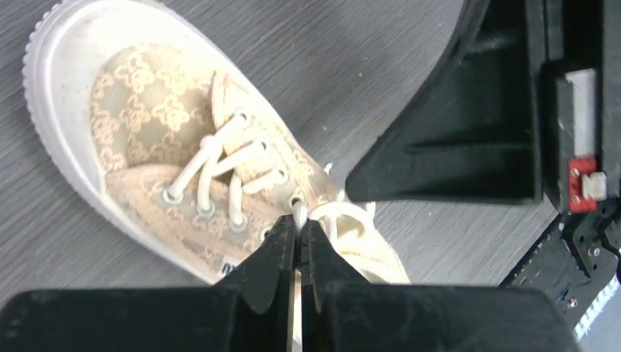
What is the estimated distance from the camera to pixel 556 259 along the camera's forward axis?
372mm

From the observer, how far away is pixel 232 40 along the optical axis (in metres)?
0.225

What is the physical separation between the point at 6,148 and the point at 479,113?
0.712 feet

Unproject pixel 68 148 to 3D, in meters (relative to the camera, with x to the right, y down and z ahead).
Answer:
(-0.100, -0.011, 0.157)

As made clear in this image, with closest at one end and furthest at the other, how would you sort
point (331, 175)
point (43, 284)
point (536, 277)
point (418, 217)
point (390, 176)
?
point (390, 176), point (43, 284), point (331, 175), point (418, 217), point (536, 277)

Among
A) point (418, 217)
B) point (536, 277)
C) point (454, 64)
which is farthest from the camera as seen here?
point (536, 277)

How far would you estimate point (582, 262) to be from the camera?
1.242 ft

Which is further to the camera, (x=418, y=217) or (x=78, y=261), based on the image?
(x=418, y=217)

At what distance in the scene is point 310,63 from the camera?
24.7 centimetres

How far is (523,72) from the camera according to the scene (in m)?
0.135

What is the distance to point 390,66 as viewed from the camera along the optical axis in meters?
0.273

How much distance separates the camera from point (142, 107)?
6.82 inches

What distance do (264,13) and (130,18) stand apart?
0.094 metres

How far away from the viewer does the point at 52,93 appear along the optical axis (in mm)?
150

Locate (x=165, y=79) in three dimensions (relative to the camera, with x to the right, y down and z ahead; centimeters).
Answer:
(-6.5, -4.3, 17.2)

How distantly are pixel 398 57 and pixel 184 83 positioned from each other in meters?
0.161

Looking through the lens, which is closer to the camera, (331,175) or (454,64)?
(454,64)

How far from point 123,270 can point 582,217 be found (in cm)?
39.7

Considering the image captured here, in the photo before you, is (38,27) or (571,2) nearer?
(571,2)

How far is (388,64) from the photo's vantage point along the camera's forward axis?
0.893 feet

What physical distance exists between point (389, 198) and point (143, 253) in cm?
14.0

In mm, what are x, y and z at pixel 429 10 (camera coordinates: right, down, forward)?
(86, -120, 282)

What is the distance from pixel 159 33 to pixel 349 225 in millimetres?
121
